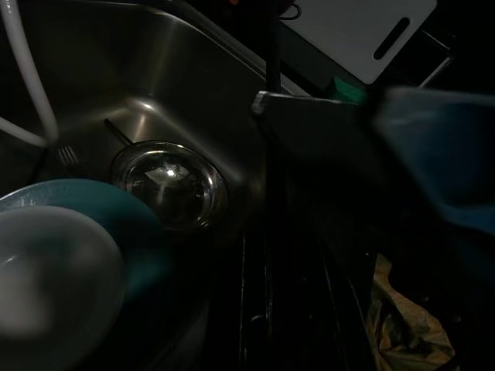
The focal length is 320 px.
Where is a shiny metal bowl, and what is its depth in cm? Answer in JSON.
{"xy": [165, 174], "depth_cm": 46.2}
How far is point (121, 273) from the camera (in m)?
0.304
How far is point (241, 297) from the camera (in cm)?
7.1
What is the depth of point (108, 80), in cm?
50.7
